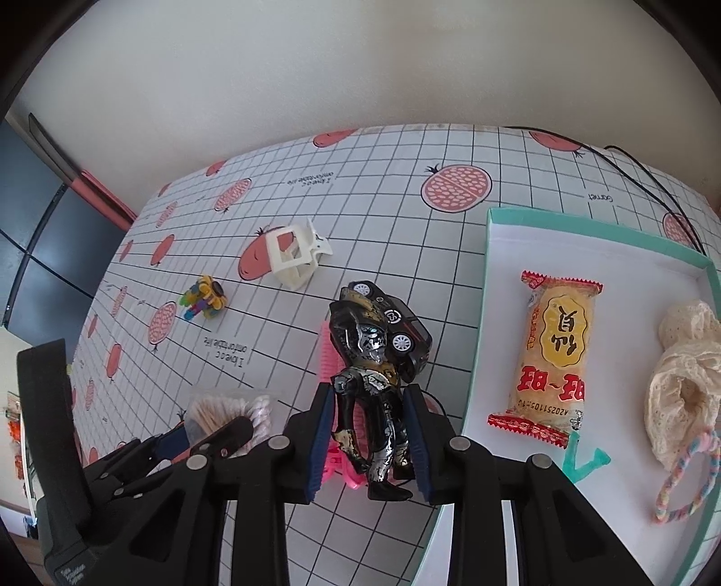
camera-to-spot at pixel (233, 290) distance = 26.3 cm
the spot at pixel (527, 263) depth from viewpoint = 16.9 cm
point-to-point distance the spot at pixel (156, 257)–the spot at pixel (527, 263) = 54.1 cm
